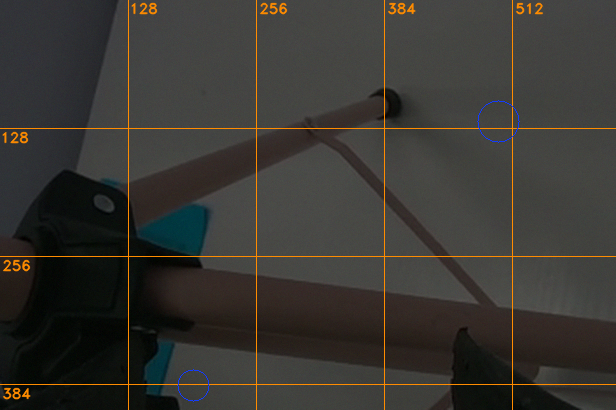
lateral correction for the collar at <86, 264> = left
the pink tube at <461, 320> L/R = right
